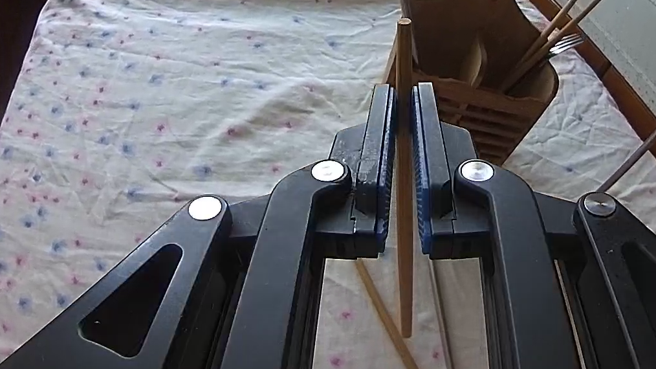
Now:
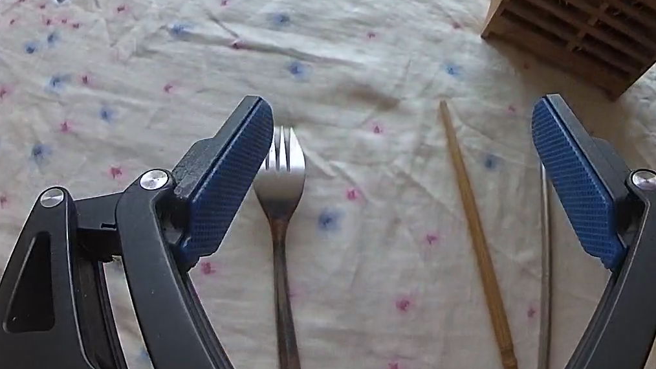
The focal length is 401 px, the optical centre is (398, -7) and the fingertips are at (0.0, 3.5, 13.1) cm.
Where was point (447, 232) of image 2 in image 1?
[357, 308]
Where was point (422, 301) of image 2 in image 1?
[348, 358]
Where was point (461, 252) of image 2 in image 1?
[371, 321]
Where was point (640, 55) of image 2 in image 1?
[501, 142]
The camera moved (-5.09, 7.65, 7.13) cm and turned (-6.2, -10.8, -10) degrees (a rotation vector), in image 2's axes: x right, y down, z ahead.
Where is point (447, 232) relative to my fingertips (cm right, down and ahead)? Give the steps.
Same point in image 1: (357, 308)
Lens distortion: too large to triangulate
Depth by eye ≈ 19.1 cm
Right of the camera ≈ 2.7 cm
Down from the camera ≈ 13.1 cm
Offset = (right, down, depth) - fingertips = (2.7, 13.1, 19.1) - (0.0, 3.5, 13.1) = (2.7, 9.6, 6.0) cm
Between the fingers? no
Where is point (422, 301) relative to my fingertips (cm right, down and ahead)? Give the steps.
Same point in image 1: (348, 358)
Lens distortion: too large to triangulate
Depth by eye ≈ 15.8 cm
Right of the camera ≈ 1.2 cm
Down from the camera ≈ 15.6 cm
Offset = (right, down, depth) - fingertips = (1.2, 15.6, 15.8) - (0.0, 3.5, 13.1) = (1.2, 12.1, 2.7) cm
Between the fingers? no
